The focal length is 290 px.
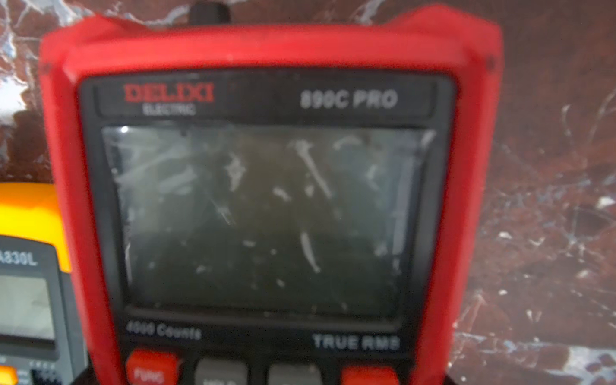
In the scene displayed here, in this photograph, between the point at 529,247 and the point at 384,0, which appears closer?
the point at 384,0

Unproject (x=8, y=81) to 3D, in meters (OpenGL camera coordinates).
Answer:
(-0.107, 0.037, -0.086)

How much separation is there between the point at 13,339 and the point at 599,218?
19.1 cm

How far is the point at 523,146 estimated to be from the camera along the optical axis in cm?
10.5

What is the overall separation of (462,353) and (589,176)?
0.074 metres

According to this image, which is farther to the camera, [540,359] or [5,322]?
[540,359]

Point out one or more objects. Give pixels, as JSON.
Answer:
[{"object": "red multimeter", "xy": [267, 206]}]

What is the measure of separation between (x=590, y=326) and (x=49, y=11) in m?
0.218

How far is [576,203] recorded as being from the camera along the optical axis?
113mm

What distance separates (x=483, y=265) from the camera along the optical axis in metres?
0.119

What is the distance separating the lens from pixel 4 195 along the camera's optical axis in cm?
7.1

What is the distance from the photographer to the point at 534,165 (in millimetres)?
107

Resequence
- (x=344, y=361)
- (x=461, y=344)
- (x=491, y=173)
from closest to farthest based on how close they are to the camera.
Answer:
1. (x=344, y=361)
2. (x=491, y=173)
3. (x=461, y=344)

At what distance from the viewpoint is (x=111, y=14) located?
82 mm

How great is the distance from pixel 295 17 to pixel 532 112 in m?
0.078

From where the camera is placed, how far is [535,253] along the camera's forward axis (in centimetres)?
11.8

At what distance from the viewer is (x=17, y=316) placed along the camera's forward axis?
7.6 cm

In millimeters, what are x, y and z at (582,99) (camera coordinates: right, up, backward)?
(80, 26, -101)
